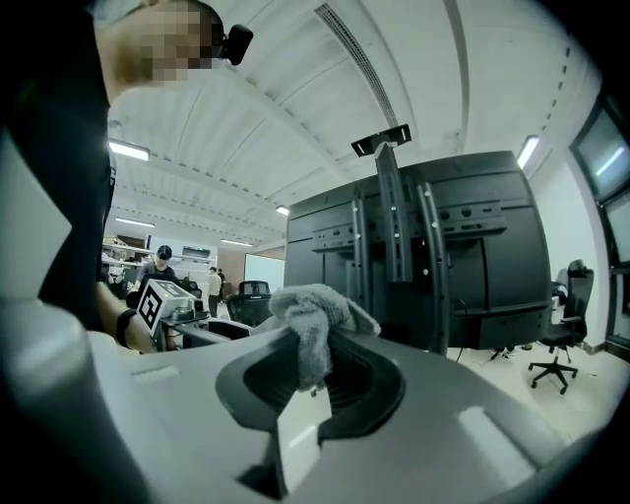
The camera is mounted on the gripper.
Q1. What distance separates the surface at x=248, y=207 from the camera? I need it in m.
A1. The surface at x=248, y=207 is at a depth of 3.27 m.

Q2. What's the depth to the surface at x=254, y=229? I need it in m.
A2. The camera is separated from the surface at x=254, y=229 by 4.34 m.

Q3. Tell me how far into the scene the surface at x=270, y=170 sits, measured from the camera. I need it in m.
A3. In this image, the depth of the surface at x=270, y=170 is roughly 2.14 m.

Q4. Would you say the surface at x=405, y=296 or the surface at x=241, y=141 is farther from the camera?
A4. Between the surface at x=405, y=296 and the surface at x=241, y=141, the one lying at greater depth is the surface at x=241, y=141.

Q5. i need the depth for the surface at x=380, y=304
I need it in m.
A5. The surface at x=380, y=304 appears at a camera distance of 0.46 m.

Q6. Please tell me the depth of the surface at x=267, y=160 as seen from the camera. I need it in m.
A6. The surface at x=267, y=160 lies at roughly 1.93 m from the camera.

